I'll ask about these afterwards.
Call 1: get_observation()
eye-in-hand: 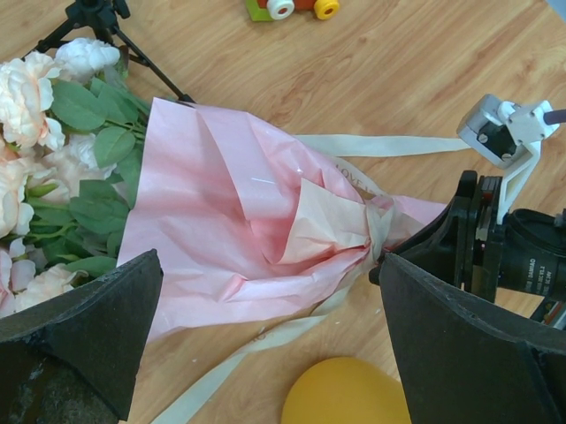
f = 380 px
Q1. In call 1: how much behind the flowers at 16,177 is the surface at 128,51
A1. 5.6 centimetres

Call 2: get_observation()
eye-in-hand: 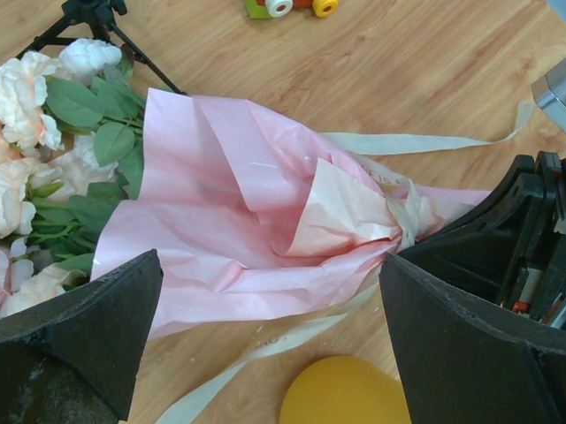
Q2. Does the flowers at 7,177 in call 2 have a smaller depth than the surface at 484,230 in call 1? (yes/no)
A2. no

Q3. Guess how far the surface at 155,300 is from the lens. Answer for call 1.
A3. 13.9 centimetres

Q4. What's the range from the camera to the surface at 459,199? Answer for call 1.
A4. 27.4 centimetres

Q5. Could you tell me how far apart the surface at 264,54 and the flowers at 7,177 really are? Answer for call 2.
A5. 28.1 centimetres

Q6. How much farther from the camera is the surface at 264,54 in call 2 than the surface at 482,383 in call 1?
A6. 35.1 centimetres

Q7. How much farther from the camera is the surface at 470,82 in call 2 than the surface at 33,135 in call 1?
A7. 19.7 centimetres

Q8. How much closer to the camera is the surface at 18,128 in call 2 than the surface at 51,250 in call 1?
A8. 4.7 centimetres

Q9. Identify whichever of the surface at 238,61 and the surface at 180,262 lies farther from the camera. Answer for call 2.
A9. the surface at 238,61

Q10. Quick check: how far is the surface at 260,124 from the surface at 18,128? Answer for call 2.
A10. 18.3 centimetres

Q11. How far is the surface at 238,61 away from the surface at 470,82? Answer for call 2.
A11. 29.0 centimetres

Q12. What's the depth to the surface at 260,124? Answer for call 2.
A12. 28.9 centimetres

